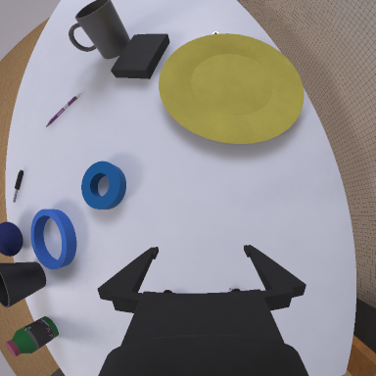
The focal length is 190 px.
Question: Which one is less deep in the scene, the plate at column 231, row 89 or the pen at column 61, row 111?
1. the pen
2. the plate
Answer: 2

Question: How far is the ball at column 8, row 239 from me, looking through this camera?
1. 19.1 inches
2. 8.5 inches
3. 12.7 inches
4. 5.6 inches
Answer: 2

Question: How far is the ball at column 8, row 239 to the bottle at column 41, row 327?
1. 11.0 inches
2. 6.9 inches
Answer: 2

Question: Along the viewing direction, how far away is the cup at column 16, row 281?
1. 3.9 inches
2. 12.3 inches
3. 6.9 inches
Answer: 3

Question: Estimate the distance between the camera and the box at column 141, row 56.
1. 5.5 inches
2. 17.2 inches
3. 9.7 inches
4. 30.5 inches
Answer: 3

Question: How far is the point at column 66, row 289 from where the picture was taken?
1. 5.9 inches
2. 9.4 inches
Answer: 2

